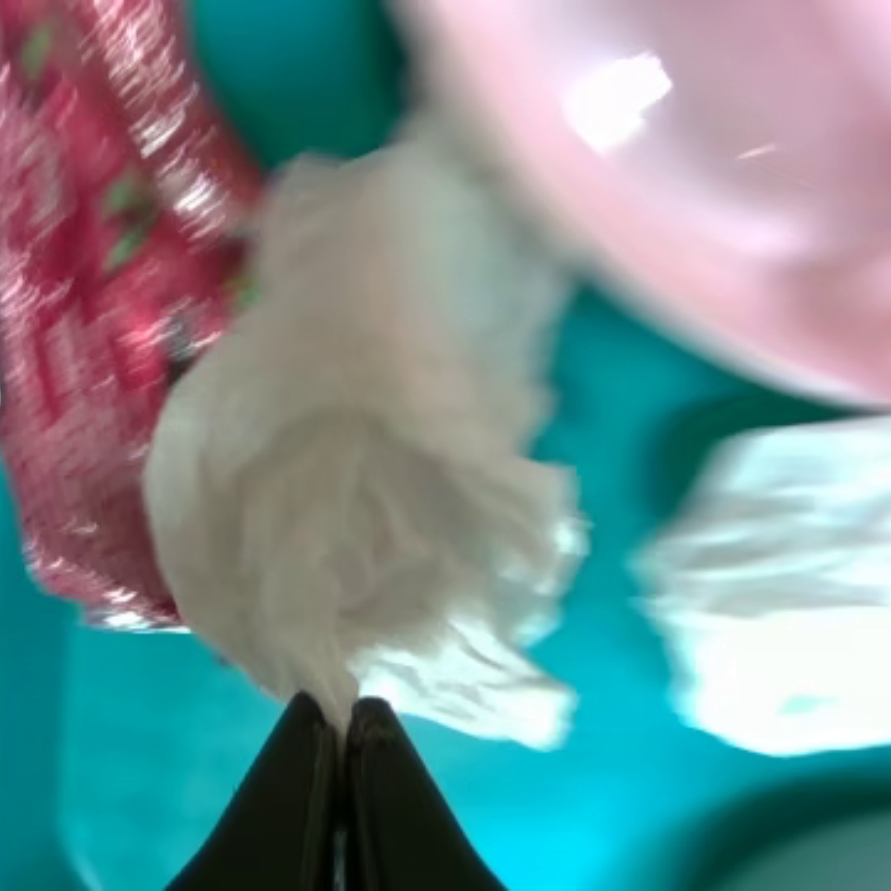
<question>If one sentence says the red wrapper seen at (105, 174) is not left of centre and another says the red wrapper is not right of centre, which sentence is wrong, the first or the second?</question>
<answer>The first</answer>
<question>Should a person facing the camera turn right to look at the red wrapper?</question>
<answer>Yes</answer>
